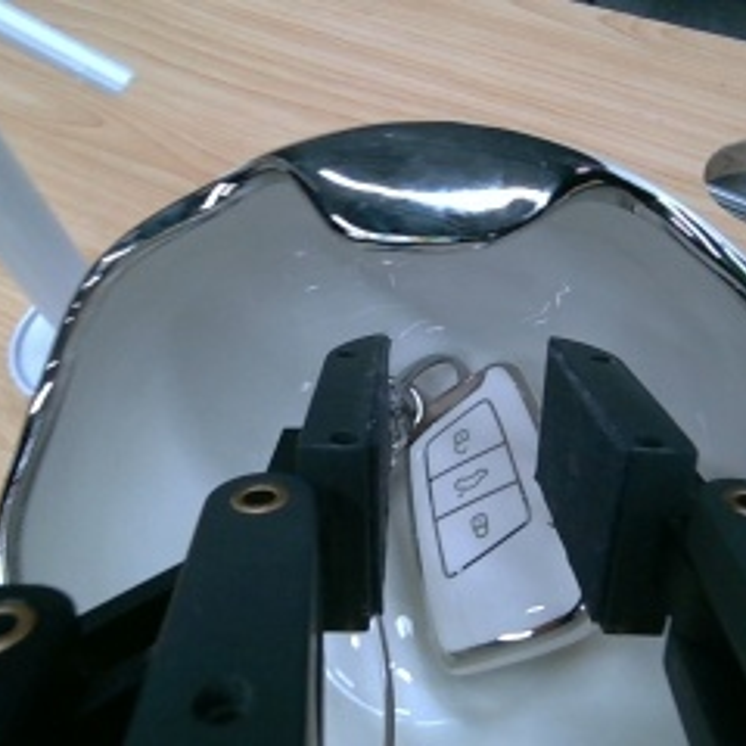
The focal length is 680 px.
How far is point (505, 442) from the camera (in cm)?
15.4
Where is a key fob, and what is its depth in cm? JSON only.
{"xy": [501, 595], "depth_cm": 13.8}
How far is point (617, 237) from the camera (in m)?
0.119
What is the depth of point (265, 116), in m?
0.302
